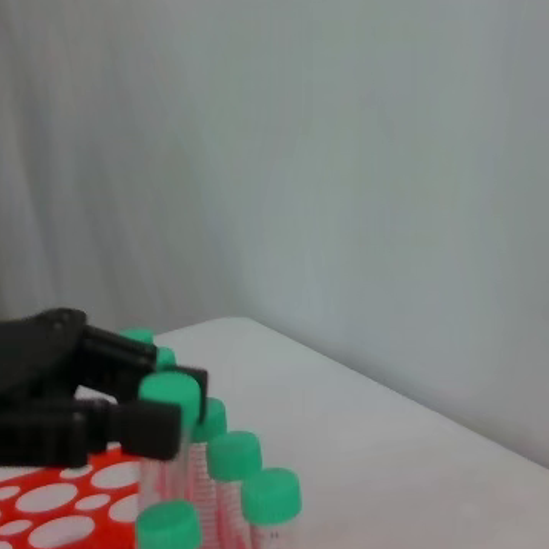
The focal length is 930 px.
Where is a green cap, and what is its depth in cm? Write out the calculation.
Pixel: (233, 451)
Edge pixels: (207, 456), (261, 456)
Size in the image = 261 - 207 = 54 px
Physical size: about 2.0 cm
Depth = focal length * physical size / size in the image = 930 * 2.0 / 54 = 34.4 cm
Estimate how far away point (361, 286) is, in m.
0.684
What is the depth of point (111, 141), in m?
1.012
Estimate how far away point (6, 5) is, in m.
1.194
